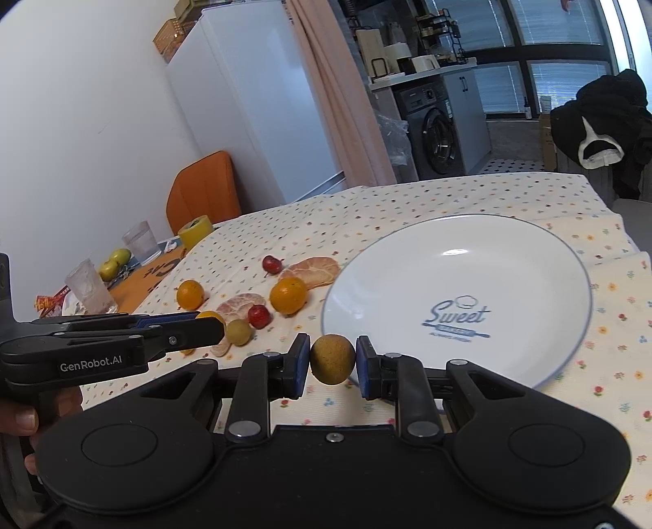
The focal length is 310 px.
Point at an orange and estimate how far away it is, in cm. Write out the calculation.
Pixel: (288, 294)
Edges: (275, 309), (303, 281)
Size in pixels = √((303 - 275)² + (309 - 281)²) = 40 px
Real size ≈ 4.0 cm
Distance = focal length × real size / size in pixels = 310 × 4.0 / 40 = 31.0 cm
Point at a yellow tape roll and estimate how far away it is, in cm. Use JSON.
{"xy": [200, 228], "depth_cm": 60.3}
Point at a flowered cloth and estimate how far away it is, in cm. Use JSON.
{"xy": [596, 239], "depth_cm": 22.4}
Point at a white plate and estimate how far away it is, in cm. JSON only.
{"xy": [490, 291], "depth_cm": 23.0}
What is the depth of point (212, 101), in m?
1.000
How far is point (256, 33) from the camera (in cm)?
86.2
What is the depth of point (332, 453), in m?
0.051
